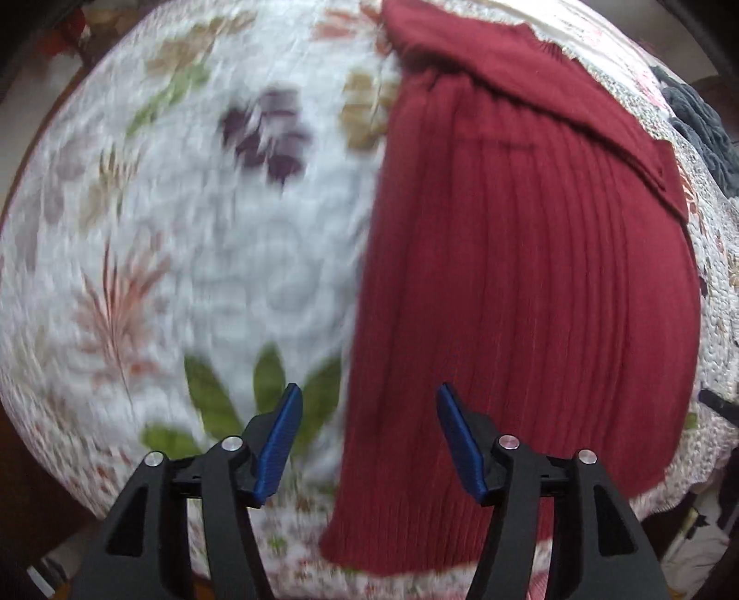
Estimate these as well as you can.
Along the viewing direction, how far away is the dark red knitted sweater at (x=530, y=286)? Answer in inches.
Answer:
About 6.0 in.
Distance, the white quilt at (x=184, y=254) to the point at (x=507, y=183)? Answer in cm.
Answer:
About 20.5 cm.
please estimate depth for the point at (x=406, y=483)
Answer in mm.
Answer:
About 135 mm.
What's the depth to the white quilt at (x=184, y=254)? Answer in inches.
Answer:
About 5.3 in.
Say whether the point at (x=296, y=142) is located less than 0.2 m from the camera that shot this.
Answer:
Yes.
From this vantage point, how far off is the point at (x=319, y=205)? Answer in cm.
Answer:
About 14.2 cm.
